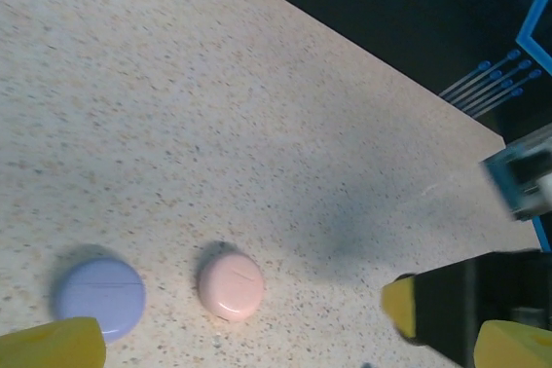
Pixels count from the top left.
Would you mind estimating how wide the pink case at 232,286 is? Use cm. Leave out the unit.
4.8

What's the spatial distance between the pink case at 232,286 and the lilac case at 99,295? Use cm. Leave out the unit.
8.5

Report the depth value at the lilac case at 99,295. Use cm. Leave out the unit.
21.3

